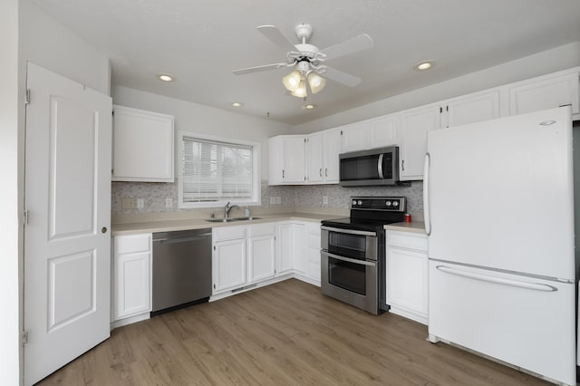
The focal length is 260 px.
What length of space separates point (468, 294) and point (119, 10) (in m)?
3.27

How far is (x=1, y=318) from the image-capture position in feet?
5.15

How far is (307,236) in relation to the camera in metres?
3.69

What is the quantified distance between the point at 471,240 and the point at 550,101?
131 centimetres

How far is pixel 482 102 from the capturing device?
245 centimetres

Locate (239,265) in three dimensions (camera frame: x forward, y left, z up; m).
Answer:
(3.33, 0.64, -0.92)

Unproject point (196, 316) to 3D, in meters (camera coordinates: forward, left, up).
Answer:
(2.73, 0.97, -1.28)

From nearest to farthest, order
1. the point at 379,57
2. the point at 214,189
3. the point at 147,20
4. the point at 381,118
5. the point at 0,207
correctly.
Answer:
the point at 0,207, the point at 147,20, the point at 379,57, the point at 381,118, the point at 214,189

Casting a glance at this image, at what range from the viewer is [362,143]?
11.1 ft

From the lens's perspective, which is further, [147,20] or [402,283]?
[402,283]

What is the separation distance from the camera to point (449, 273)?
7.08 feet

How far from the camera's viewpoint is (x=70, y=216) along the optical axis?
6.51 feet

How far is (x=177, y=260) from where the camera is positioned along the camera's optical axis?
280 cm

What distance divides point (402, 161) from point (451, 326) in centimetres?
168

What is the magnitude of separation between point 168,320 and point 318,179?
101 inches

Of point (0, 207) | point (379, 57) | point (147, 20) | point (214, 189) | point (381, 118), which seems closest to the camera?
point (0, 207)

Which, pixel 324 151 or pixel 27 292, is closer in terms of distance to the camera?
pixel 27 292

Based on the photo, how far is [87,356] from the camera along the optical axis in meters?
2.06

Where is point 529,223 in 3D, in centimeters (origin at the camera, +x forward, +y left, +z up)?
(178, -162, -20)

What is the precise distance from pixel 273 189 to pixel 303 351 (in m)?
2.77

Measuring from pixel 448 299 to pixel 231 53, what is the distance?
110 inches

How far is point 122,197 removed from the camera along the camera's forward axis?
2.99 metres

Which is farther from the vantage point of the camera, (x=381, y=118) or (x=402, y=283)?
(x=381, y=118)
